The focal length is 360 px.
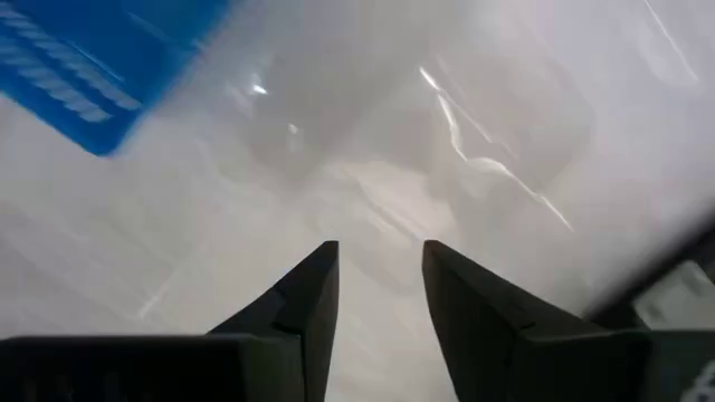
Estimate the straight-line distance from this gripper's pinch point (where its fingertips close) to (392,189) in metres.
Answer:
0.124

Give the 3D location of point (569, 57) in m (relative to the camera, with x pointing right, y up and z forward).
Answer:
(0.123, 0.081, 0.207)

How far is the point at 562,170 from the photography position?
22.9 centimetres

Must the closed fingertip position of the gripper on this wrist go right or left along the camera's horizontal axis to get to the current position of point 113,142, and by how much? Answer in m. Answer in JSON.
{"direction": "left", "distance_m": 0.120}

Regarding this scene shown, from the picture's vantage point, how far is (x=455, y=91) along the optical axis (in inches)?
8.34

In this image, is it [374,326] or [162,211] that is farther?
[374,326]

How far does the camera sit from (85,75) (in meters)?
0.183

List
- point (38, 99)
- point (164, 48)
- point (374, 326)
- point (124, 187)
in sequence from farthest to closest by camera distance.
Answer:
point (374, 326), point (124, 187), point (164, 48), point (38, 99)

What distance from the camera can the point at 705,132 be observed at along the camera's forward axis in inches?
8.80

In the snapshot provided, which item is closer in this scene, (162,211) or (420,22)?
(420,22)

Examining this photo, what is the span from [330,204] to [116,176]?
0.132 m

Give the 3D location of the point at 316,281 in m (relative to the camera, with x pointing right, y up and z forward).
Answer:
(-0.008, -0.018, 0.077)

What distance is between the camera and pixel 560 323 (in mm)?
61

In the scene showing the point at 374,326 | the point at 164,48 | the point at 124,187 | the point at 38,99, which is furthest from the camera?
the point at 374,326

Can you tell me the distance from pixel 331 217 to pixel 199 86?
0.358 ft

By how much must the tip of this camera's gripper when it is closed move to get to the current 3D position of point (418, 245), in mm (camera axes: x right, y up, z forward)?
(32, -12, 134)

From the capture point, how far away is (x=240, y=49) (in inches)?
7.93

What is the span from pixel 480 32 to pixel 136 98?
195mm

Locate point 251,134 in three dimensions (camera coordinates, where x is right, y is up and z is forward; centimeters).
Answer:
(-6.1, 3.8, 21.7)

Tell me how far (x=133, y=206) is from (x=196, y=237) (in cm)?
4.3

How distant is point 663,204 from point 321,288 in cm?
26.8

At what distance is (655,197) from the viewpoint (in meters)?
0.237

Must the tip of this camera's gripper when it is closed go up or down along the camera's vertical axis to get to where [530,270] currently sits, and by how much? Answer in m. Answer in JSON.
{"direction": "down", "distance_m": 0.031}

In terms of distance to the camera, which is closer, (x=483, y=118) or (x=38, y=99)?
(x=38, y=99)

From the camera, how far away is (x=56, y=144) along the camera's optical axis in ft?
0.705

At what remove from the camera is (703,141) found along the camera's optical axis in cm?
22.5

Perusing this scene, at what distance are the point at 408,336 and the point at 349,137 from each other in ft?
0.497
